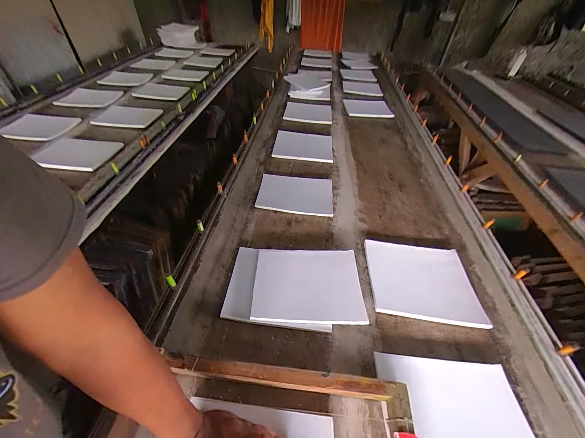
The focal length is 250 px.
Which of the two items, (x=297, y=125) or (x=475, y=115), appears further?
(x=475, y=115)

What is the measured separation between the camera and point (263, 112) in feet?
4.160

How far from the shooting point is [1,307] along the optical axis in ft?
0.706

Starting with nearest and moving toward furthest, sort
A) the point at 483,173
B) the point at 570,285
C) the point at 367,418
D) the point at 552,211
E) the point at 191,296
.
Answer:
the point at 367,418
the point at 191,296
the point at 552,211
the point at 570,285
the point at 483,173

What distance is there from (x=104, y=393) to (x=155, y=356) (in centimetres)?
6.4

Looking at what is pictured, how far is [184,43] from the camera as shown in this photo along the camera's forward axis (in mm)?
1846

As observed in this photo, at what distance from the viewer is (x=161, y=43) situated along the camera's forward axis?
199.9 centimetres

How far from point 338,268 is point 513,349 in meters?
0.425

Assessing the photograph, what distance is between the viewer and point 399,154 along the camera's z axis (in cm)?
111.2

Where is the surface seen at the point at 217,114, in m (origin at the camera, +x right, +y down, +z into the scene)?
(-0.542, -0.753, 1.810)

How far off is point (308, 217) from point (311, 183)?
0.176m

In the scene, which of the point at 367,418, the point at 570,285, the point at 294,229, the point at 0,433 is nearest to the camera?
the point at 0,433

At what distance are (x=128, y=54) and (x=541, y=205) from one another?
7.914 feet

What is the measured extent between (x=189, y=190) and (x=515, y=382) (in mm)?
1603

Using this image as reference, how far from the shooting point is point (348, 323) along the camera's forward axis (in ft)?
1.892

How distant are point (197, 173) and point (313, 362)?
139.5cm

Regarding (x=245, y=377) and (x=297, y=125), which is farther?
(x=297, y=125)

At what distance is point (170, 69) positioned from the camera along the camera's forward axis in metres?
1.588

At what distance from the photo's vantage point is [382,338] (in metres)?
0.588

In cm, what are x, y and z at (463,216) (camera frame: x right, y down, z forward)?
(59.0, -1.0, 86.5)

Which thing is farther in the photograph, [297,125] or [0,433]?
[297,125]

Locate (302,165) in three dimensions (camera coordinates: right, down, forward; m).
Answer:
(0.042, -0.221, 1.029)

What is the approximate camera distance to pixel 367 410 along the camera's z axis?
481mm
